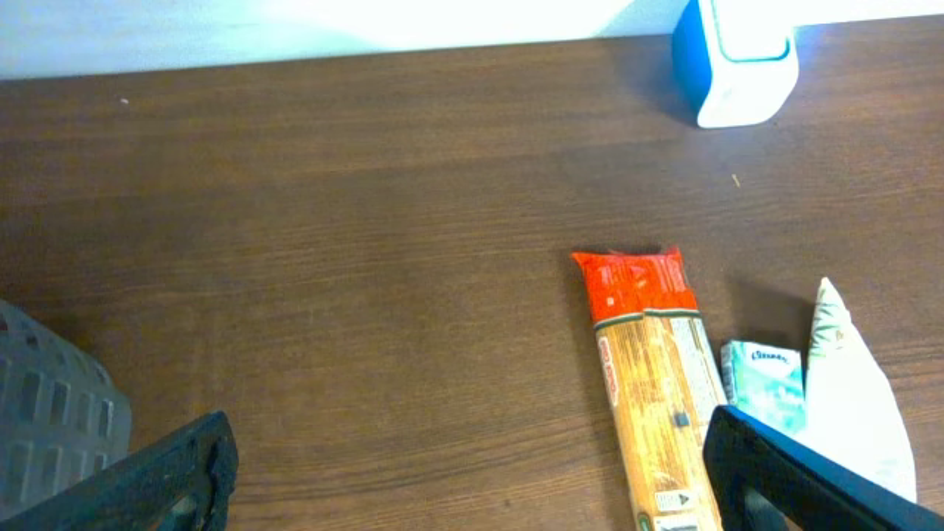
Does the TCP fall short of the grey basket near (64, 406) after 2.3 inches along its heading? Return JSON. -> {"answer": true}
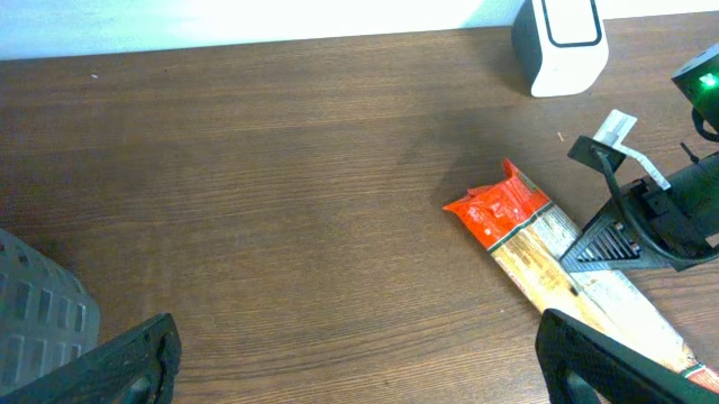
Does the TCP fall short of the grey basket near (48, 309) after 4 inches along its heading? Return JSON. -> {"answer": true}
